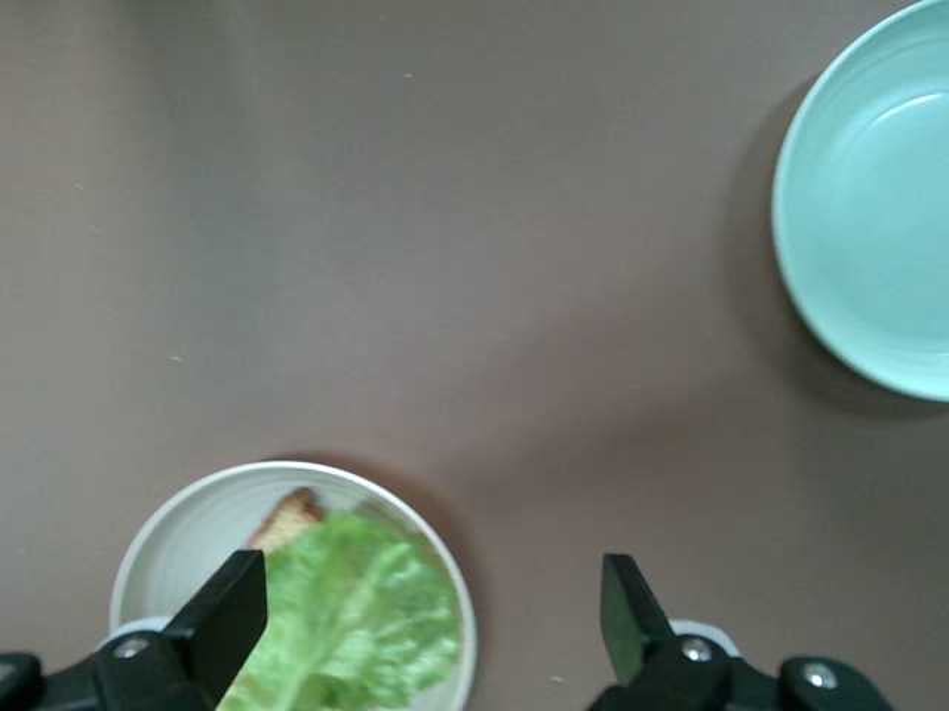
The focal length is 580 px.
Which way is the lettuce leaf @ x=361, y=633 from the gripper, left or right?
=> Left
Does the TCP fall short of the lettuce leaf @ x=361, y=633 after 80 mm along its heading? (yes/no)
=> Yes
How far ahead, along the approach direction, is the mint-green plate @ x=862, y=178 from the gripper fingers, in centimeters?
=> 15.0 cm
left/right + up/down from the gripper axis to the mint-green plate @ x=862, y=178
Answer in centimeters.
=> Right: 21.4 cm; up: 13.8 cm
